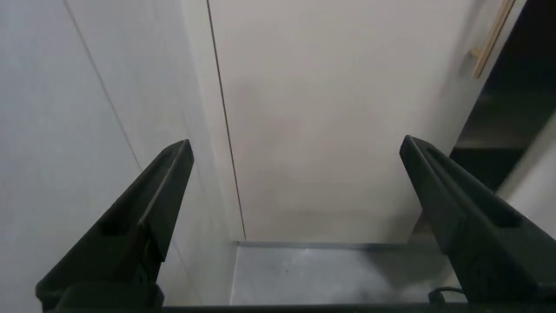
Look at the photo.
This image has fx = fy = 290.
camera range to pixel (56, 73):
15.2 centimeters
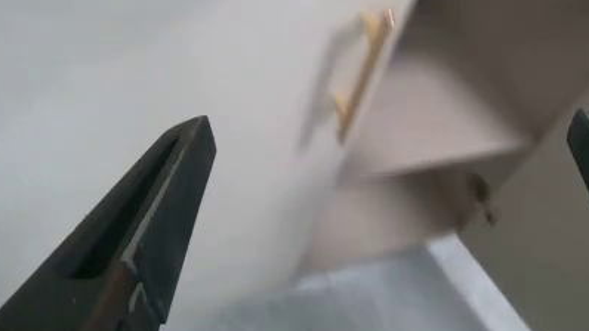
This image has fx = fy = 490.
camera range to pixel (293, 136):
45.4 centimeters
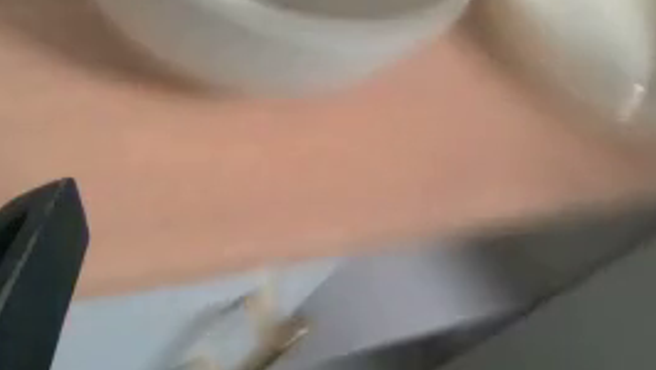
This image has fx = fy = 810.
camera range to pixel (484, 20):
36.7 centimeters
